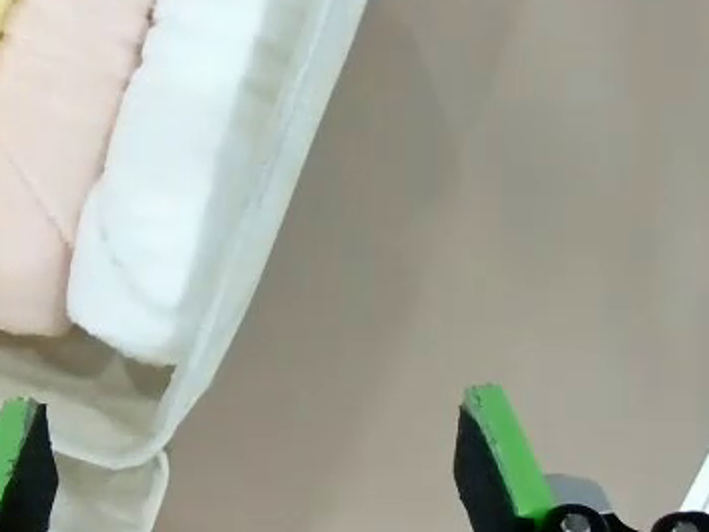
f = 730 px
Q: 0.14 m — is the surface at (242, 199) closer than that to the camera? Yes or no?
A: No
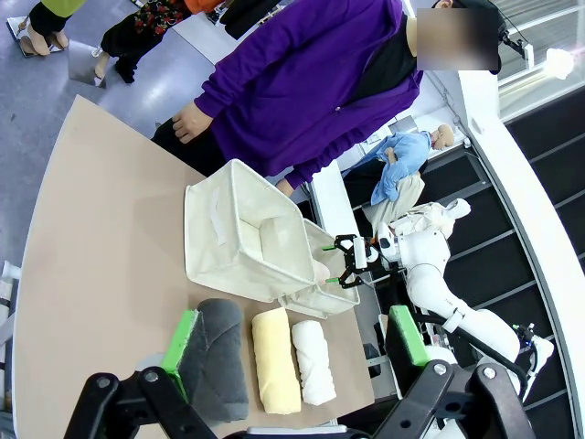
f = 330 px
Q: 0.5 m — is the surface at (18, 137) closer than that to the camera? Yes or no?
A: No
